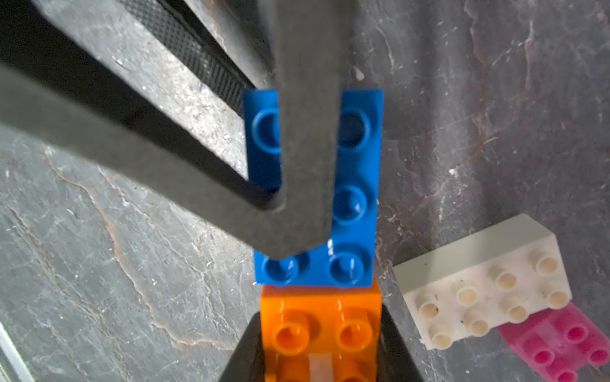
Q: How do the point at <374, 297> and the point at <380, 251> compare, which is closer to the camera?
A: The point at <374, 297>
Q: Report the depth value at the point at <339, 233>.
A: 6.6 cm
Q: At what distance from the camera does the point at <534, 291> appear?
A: 11.8 cm
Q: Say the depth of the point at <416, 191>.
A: 12.6 cm
